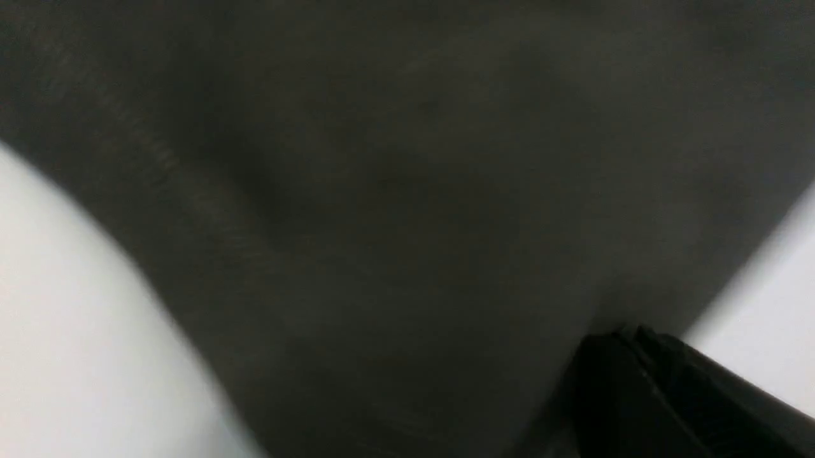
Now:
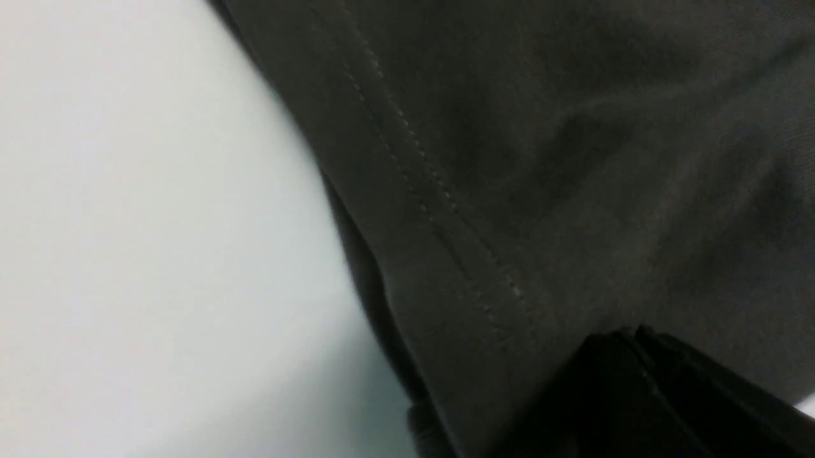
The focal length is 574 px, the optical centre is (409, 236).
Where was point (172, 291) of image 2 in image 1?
out of view
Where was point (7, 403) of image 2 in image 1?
out of view
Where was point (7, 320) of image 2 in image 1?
out of view
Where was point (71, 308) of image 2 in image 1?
out of view
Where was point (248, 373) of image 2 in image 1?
out of view
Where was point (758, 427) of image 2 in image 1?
on the gripper
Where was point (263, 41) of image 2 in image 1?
out of view
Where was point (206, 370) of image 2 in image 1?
out of view
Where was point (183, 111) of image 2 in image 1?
out of view
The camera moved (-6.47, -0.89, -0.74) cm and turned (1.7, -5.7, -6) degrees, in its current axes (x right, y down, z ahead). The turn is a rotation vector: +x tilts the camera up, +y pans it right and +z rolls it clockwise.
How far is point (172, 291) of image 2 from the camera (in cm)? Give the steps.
Same point in image 1: out of view, so can't triangulate
Depth ≈ 14.6 cm
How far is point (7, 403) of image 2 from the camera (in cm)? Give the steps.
Same point in image 1: out of view, so can't triangulate
Depth ≈ 14.7 cm
